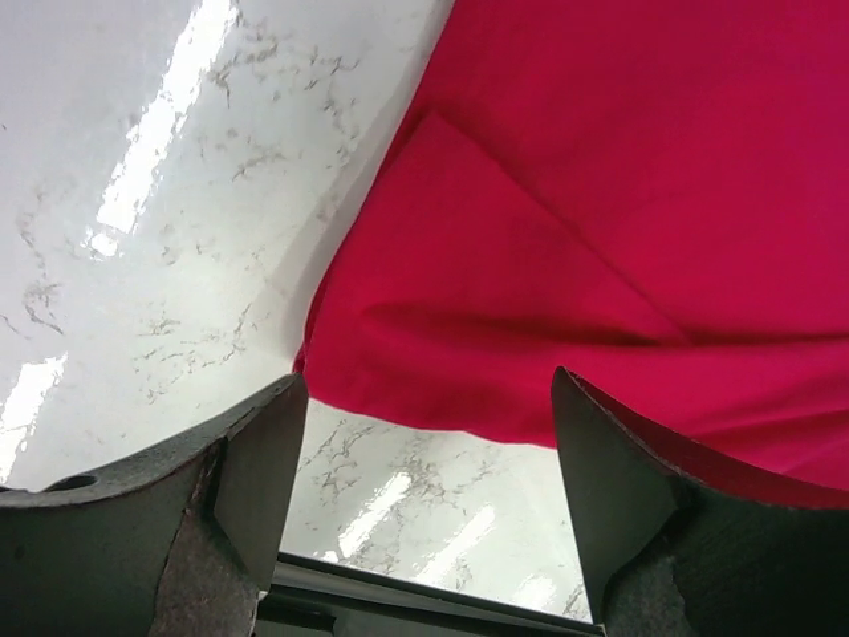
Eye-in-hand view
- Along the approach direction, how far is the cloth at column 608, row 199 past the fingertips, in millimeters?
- 96 mm
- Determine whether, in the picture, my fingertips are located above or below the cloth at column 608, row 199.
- below
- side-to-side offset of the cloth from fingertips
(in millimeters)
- right by 75 mm
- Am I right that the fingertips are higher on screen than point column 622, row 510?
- yes
